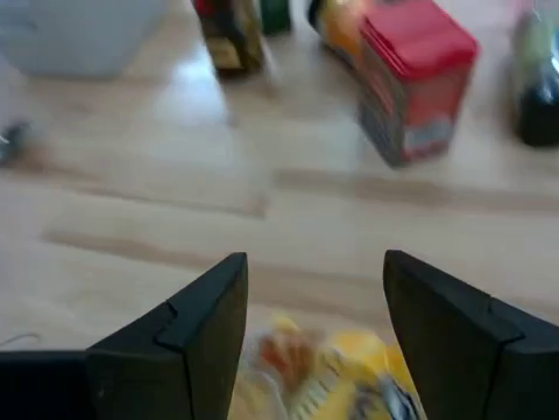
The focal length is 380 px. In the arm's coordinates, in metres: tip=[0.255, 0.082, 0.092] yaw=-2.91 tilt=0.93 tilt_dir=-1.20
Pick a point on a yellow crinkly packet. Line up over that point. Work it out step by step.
Yellow crinkly packet: pixel (319, 362)
Going straight down, the gripper lands at: (345, 349)
Offset right in the image ≈ -0.009 m
Offset up in the image ≈ -0.015 m
Image right, in the arm's axes = (cos(yaw), sin(yaw)) = (cos(-2.91), sin(-2.91)) = (-0.973, -0.230)
Image up, in the arm's axes = (-sin(yaw), cos(yaw)) = (0.230, -0.973)
Move = offset right × image right + offset up × image up = -0.009 × (-0.973, -0.230) + (-0.015) × (0.230, -0.973) = (0.005, 0.017) m
Goal = tip + move = (0.255, 0.082) + (0.005, 0.017) = (0.260, 0.099) m
Length of the move = √(0.005² + 0.017²) = 0.018 m
Already lined up (within 0.02 m)? 0.018 < 0.02, so yes
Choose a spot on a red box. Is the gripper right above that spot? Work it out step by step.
Red box: pixel (418, 70)
Going straight down, the gripper lands at: (345, 349)
Offset right in the image ≈ 0.051 m
Offset up in the image ≈ 0.120 m
Image right, in the arm's axes = (cos(yaw), sin(yaw)) = (cos(-2.91), sin(-2.91)) = (-0.973, -0.230)
Image up, in the arm's axes = (-sin(yaw), cos(yaw)) = (0.230, -0.973)
Move = offset right × image right + offset up × image up = 0.051 × (-0.973, -0.230) + 0.120 × (0.230, -0.973) = (-0.022, -0.128) m
Goal = tip + move = (0.255, 0.082) + (-0.022, -0.128) = (0.233, -0.046) m
Length of the move = √((-0.022)² + (-0.128)²) = 0.130 m
Lined up (within 0.02 m)? 0.130 ≥ 0.02, so no
